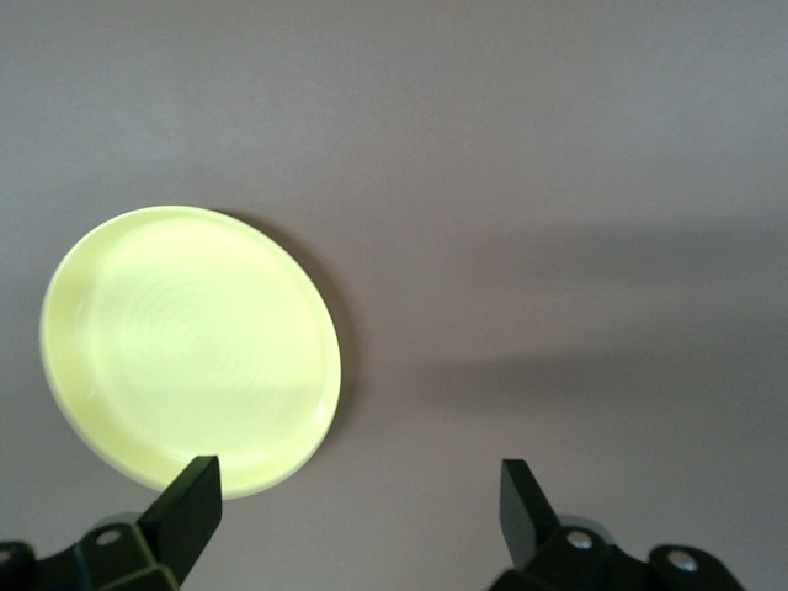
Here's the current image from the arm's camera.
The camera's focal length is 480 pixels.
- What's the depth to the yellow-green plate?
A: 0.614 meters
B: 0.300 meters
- B: 0.300 meters
